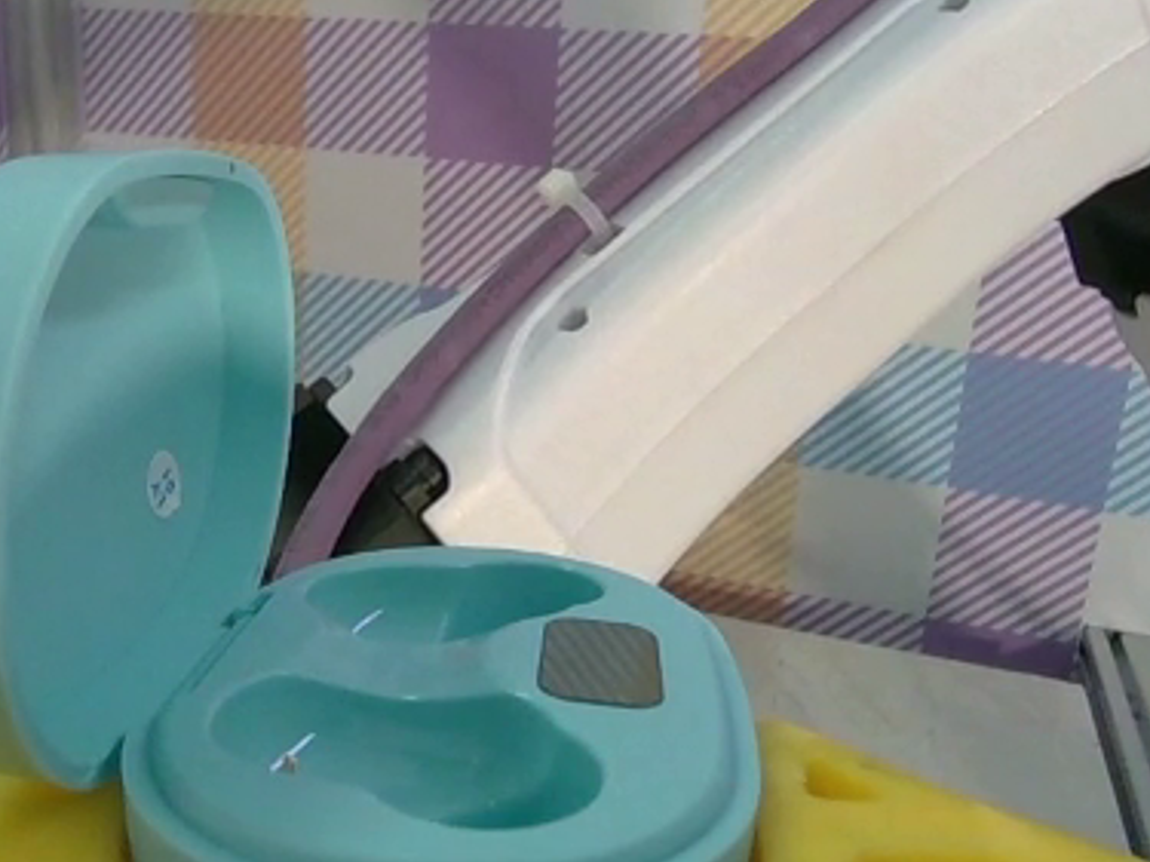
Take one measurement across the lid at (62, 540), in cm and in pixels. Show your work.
True span: about 3.5 cm
Edges: (29, 774), (117, 157)
Apparent span = sqrt((117 - 29)^2 + (774 - 157)^2) = 623 px
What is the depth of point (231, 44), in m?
0.834
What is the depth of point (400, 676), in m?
0.081
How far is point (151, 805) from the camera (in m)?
0.067
